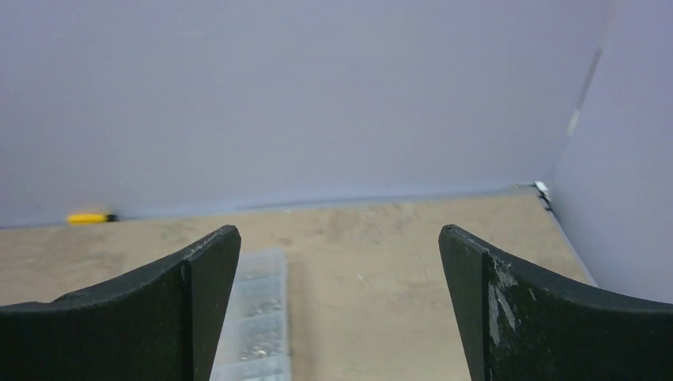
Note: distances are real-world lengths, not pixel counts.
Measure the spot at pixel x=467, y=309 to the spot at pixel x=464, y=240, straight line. Roughly 0.9 inches.
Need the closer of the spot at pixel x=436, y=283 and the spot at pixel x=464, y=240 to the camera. The spot at pixel x=464, y=240.
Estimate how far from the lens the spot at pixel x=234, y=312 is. Roughly 16.0 inches.
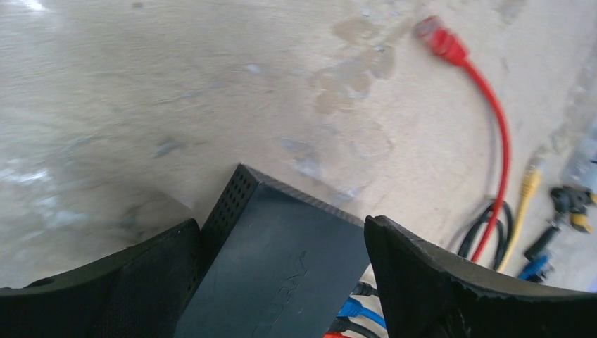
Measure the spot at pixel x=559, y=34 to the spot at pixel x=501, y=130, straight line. Roughly 3.5 inches.
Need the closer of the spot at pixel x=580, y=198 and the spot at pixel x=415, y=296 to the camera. The spot at pixel x=415, y=296.
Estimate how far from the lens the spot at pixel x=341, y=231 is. Roughly 6.3 inches.
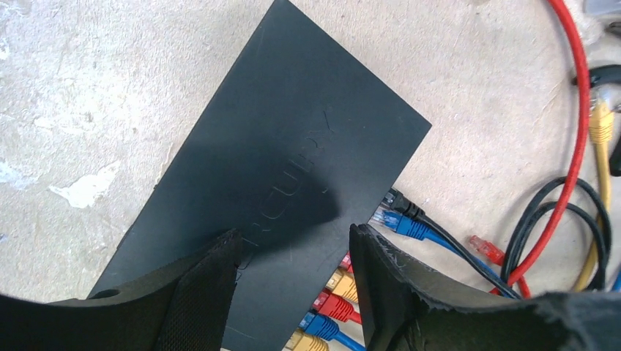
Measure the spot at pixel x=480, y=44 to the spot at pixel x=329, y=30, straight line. Roughly 3.9 inches.
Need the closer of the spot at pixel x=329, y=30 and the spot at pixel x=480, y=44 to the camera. The spot at pixel x=329, y=30.
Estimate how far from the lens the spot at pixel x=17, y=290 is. Roughly 5.8 inches.
